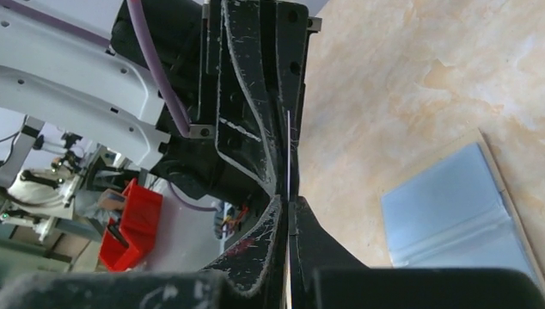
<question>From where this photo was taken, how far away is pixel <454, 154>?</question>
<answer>28.4 centimeters.</answer>
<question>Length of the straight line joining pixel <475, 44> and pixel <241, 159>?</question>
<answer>23.5 centimeters.</answer>
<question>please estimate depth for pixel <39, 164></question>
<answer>306.5 centimeters.</answer>
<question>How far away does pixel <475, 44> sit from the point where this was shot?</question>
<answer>31.3 centimeters.</answer>
